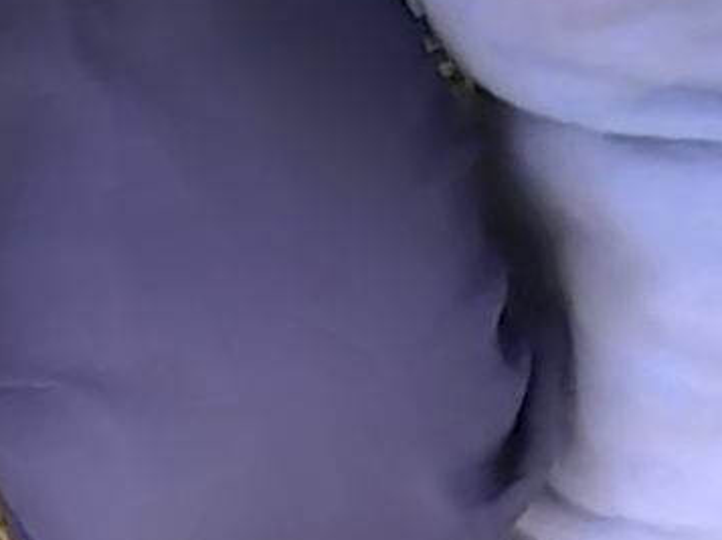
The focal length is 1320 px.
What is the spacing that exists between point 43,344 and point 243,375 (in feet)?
0.166

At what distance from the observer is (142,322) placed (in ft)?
0.843

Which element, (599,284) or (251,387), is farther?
(599,284)

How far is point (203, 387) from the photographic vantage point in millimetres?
250

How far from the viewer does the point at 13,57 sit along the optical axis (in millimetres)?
319

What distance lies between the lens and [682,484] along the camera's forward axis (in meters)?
0.299

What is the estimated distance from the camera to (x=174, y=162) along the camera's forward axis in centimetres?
28.1

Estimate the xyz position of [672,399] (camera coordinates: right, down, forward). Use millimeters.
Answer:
(68, 29, 299)

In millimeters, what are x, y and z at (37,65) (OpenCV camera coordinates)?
(-77, -49, 309)

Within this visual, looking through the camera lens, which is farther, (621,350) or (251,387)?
(621,350)

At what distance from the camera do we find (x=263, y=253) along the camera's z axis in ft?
0.867

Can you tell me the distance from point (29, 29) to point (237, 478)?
132 mm

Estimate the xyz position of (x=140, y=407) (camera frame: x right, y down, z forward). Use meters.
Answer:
(-0.042, 0.026, 0.251)

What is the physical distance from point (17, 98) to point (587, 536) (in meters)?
0.170

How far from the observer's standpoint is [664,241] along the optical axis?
29.7cm

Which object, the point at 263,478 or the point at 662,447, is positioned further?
the point at 662,447

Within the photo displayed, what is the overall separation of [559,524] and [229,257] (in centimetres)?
10.9

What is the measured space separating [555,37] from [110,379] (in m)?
0.121

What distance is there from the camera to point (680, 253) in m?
0.295

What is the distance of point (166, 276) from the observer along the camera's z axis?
262mm

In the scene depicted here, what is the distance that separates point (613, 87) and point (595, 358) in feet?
0.203
